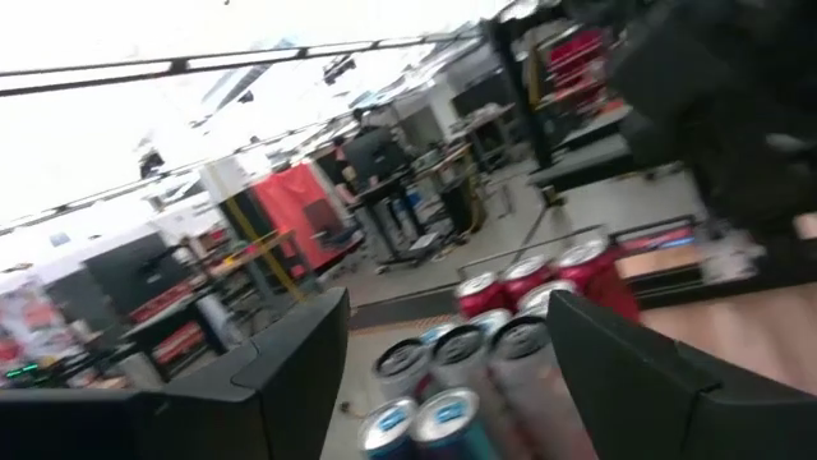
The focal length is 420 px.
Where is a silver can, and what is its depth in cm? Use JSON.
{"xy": [401, 369], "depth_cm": 35.8}
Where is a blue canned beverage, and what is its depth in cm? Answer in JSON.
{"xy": [449, 435], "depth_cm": 28.2}
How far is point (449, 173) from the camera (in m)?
5.091
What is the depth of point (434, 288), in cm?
360.8
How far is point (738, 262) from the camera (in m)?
0.552
